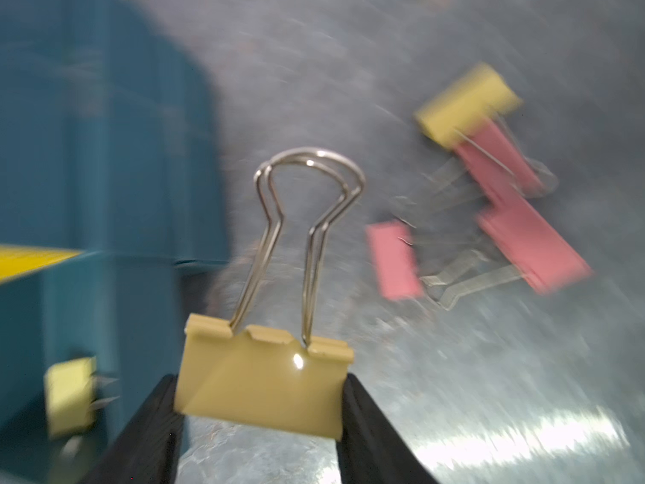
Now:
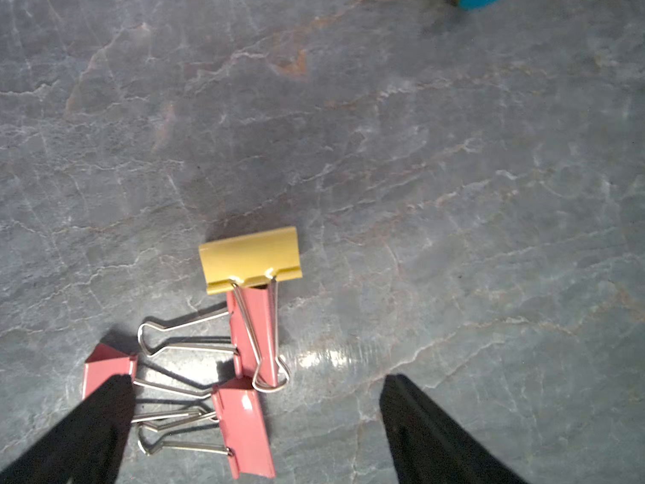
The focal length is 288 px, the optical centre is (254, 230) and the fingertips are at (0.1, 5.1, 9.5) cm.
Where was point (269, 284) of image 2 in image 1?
[494, 121]
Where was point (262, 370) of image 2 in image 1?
[526, 184]
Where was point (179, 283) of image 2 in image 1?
[408, 163]
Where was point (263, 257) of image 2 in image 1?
[475, 100]
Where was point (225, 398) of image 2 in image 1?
[499, 224]
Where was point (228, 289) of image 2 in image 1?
[456, 143]
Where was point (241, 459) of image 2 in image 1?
[542, 270]
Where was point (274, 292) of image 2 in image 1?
[502, 124]
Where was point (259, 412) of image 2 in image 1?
[542, 217]
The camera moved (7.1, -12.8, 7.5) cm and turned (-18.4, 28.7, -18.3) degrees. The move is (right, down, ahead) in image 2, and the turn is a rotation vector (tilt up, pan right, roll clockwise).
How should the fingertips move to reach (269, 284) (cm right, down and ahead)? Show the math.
Same point in image 1: (494, 121)
Lens distortion: small
Without the rotation = (494, 121) rotated by (18.4, -28.7, 18.3) degrees = (357, 99)
Disparity in y = 99 - 284 = -185 px
Pixels from centre = 99 - 230 = -131 px
Depth = (focal length · move down - pixels from centre · move ahead) / disparity = (288 · (-12.8) - (-131) · 7.5) / (-185) = (-3686.4 - (-982.5)) / (-185) = -2703.9 / (-185) = 14.6 cm
Right of the camera ≈ 0.7 cm
Down from the camera ≈ 2.6 cm
Offset = (right, down, depth) - fingertips = (0.7, 2.6, 14.6) - (0.1, 5.1, 9.5) = (0.6, -2.5, 5.1) cm
If I closed now, would that point be between the fingertips? no
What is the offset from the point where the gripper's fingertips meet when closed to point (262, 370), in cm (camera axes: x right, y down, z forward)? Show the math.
Same point in image 1: (526, 184)
Lens distortion: small
Without the rotation = (526, 184) rotated by (18.4, -28.7, 18.3) degrees = (351, 160)
Disparity in y = 160 - 370 = -210 px
Pixels from centre = 160 - 230 = -70 px
Depth = (focal length · move down - pixels from centre · move ahead) / disparity = (288 · (-12.8) - (-70) · 7.5) / (-210) = (-3686.4 - (-525)) / (-210) = -3161.4 / (-210) = 15.1 cm
Right of the camera ≈ 0.4 cm
Down from the camera ≈ 6.8 cm
Offset = (right, down, depth) - fingertips = (0.4, 6.8, 15.1) - (0.1, 5.1, 9.5) = (0.3, 1.7, 5.6) cm
If I closed now, would that point be between the fingertips? no
